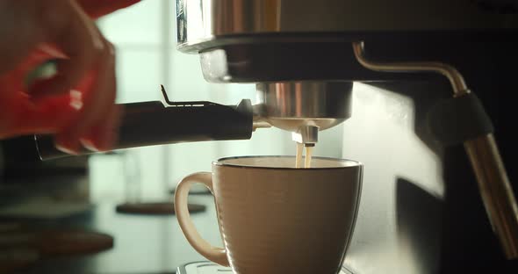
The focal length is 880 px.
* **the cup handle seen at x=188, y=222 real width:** 3 centimetres
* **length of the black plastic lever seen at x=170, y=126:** 13 centimetres
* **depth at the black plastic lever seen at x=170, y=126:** 53 centimetres
